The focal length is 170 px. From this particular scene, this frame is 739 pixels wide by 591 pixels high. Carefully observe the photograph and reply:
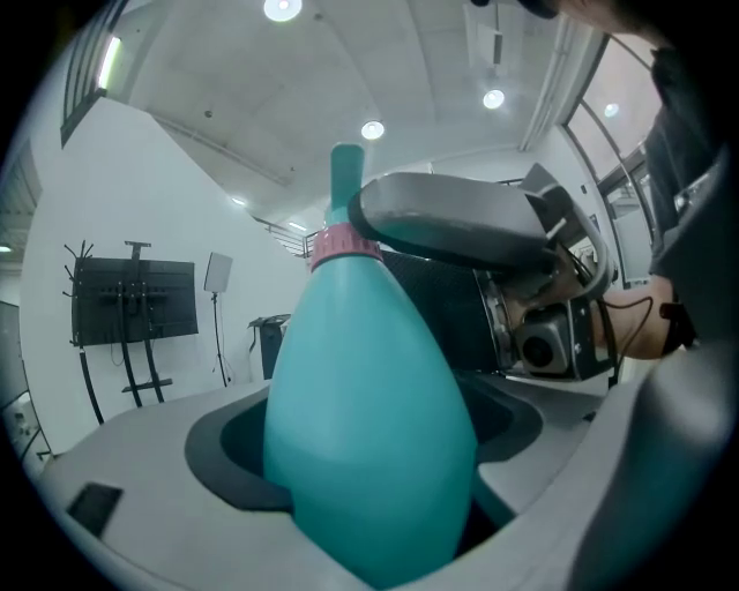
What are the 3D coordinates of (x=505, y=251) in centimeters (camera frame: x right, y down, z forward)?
(4.7, -1.5, 5.1)

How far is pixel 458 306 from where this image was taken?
91mm

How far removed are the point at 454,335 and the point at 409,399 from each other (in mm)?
61

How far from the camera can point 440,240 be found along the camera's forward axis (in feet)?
0.177

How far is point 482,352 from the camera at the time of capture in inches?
3.22

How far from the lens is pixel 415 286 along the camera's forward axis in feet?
0.339

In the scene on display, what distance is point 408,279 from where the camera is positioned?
10.4cm

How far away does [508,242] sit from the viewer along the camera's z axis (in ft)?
0.160

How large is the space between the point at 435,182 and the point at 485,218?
2.1 centimetres

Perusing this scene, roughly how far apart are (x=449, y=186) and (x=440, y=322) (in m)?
0.073

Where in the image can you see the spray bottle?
[370,427]

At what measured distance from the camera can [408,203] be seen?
0.052m

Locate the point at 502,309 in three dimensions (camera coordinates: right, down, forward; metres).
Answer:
(0.070, 0.009, 0.079)

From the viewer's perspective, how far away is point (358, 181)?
0.263 ft

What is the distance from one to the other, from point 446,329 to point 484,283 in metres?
0.034
